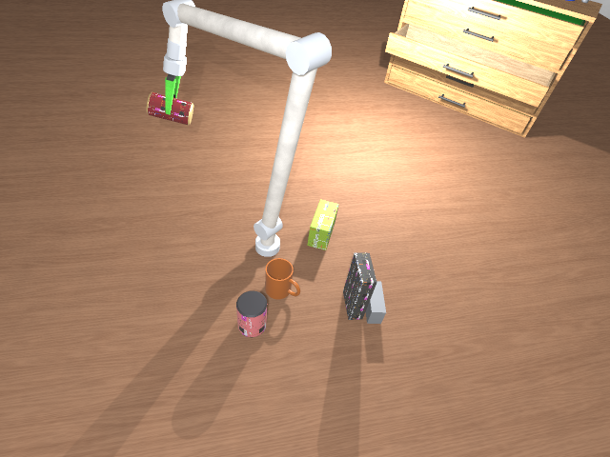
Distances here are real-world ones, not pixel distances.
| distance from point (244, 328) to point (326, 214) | 42.5 cm |
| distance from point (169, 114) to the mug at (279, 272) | 55.4 cm |
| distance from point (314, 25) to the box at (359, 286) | 193.3 cm |
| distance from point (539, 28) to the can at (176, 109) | 129.6 cm |
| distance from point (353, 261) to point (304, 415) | 38.0 cm |
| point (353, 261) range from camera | 102.8 cm |
